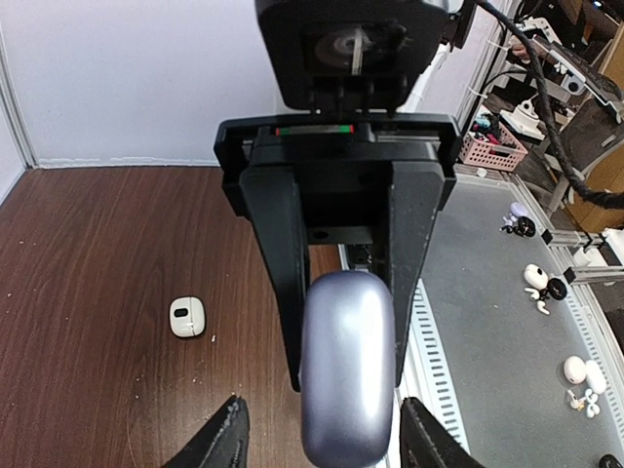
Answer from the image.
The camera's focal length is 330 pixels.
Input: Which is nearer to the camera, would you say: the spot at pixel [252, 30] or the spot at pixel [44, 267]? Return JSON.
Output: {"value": "spot at pixel [44, 267]"}
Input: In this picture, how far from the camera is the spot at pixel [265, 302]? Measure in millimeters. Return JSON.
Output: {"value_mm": 443}
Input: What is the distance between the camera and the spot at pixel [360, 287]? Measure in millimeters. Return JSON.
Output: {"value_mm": 92}
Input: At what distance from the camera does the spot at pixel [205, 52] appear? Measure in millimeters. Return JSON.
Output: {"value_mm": 501}
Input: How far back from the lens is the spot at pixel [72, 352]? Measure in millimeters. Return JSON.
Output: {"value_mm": 332}
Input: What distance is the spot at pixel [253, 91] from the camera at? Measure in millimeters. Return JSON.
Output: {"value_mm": 571}
